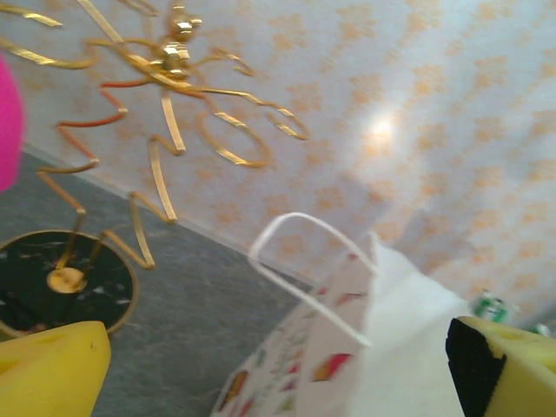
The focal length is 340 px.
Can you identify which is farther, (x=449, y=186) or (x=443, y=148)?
(x=449, y=186)

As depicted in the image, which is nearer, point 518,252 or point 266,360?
point 266,360

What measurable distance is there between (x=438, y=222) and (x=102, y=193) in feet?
1.988

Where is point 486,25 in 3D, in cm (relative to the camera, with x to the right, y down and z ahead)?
(29.9, -25.8, 47.5)

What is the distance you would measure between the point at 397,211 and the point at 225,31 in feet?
1.401

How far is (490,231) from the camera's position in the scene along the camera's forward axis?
2.205 ft

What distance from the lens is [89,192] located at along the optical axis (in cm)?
52.8

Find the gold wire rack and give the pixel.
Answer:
[165,104]

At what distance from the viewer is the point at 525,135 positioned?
56.4cm

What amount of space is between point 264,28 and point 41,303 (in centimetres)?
43.4

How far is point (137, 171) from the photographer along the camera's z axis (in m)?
0.585

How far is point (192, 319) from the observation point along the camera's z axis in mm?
462

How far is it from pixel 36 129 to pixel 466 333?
0.646 meters

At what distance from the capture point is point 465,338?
8.3cm

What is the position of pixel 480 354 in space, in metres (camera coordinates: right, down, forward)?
(0.047, 0.033, 0.078)

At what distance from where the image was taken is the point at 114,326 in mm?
374

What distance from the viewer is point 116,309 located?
0.390 meters

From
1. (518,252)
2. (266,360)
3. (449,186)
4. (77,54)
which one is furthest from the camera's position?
(518,252)
